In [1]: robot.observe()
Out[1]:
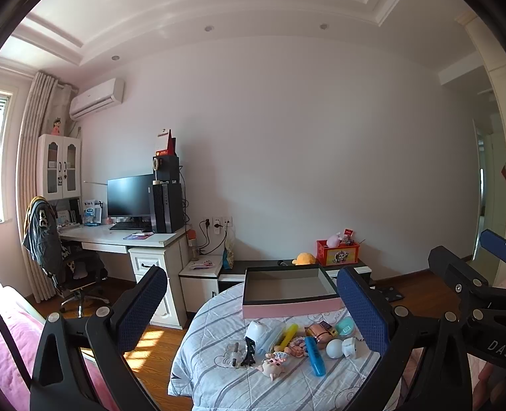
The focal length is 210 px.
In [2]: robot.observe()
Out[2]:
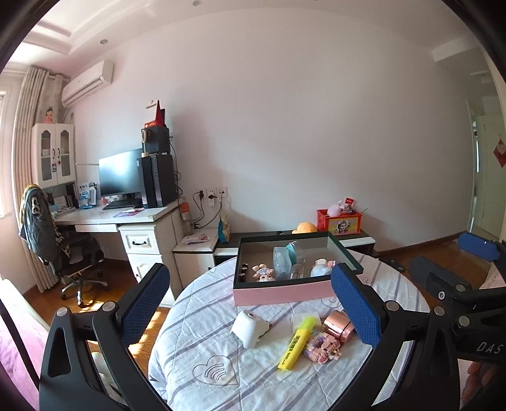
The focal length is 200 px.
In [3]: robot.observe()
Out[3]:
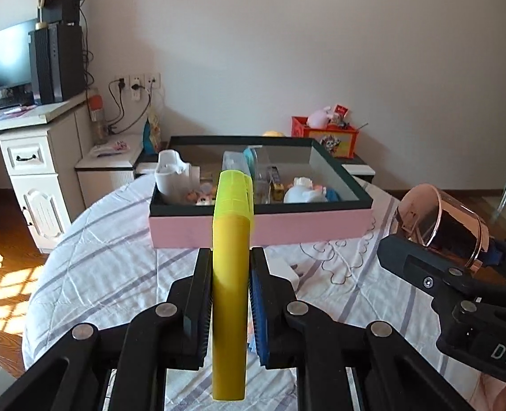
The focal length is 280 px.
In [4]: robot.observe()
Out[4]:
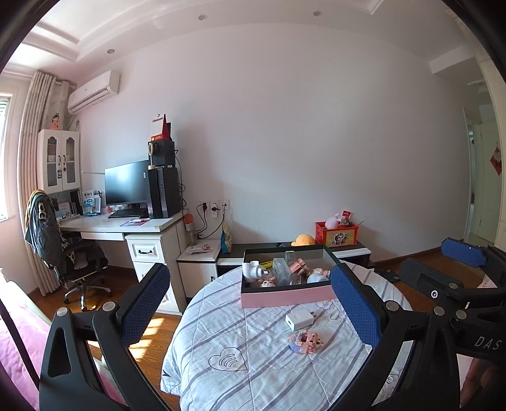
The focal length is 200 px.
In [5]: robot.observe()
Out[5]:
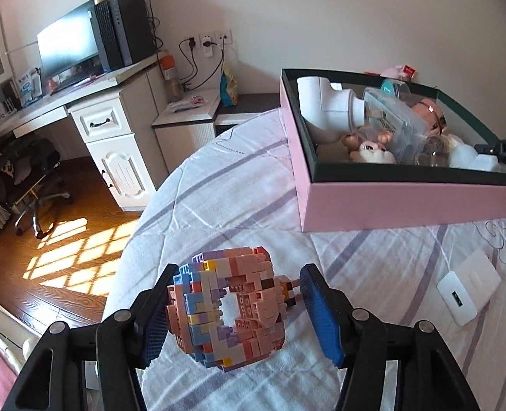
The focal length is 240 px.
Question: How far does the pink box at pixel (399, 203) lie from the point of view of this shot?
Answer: 0.5 feet

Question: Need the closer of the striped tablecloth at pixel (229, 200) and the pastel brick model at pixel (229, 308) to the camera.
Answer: The pastel brick model

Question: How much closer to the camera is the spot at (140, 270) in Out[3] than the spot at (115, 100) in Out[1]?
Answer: 4.3 feet

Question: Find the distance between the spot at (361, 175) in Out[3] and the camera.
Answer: 4.3 feet

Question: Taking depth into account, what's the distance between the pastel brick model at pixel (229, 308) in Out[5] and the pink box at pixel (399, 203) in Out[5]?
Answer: 0.4 feet

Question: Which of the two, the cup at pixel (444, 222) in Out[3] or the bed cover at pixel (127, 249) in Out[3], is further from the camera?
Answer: The bed cover

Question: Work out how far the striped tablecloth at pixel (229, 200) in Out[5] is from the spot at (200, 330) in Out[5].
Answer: 0.4 feet

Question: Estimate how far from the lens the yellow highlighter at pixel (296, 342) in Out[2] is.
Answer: 0.8 feet

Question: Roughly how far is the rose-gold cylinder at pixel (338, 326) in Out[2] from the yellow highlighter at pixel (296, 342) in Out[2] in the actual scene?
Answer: 0.2 feet

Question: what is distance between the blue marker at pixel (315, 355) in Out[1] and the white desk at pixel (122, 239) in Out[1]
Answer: 4.6 feet

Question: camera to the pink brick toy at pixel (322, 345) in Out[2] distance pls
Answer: 0.7 feet

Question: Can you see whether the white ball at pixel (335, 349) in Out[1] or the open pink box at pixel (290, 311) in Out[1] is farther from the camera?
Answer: The open pink box

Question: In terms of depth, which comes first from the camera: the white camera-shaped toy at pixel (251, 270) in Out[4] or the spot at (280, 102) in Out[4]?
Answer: The white camera-shaped toy at pixel (251, 270) in Out[4]

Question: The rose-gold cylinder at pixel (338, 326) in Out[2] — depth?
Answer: 0.8 feet

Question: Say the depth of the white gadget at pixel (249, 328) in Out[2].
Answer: 0.9 feet

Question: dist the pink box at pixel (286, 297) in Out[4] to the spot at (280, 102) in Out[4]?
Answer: 5.0 feet

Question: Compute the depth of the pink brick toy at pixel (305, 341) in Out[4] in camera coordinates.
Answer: 0.9 feet

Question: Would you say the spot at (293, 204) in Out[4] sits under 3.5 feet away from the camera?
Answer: Nope

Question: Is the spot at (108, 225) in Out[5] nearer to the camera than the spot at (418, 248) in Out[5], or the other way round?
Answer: The spot at (418, 248) in Out[5]

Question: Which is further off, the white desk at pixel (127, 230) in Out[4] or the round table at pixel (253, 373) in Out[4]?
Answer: The white desk

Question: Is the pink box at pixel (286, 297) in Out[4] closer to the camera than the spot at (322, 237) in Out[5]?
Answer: Nope

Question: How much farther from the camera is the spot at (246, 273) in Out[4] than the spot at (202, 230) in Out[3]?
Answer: 0.5 feet

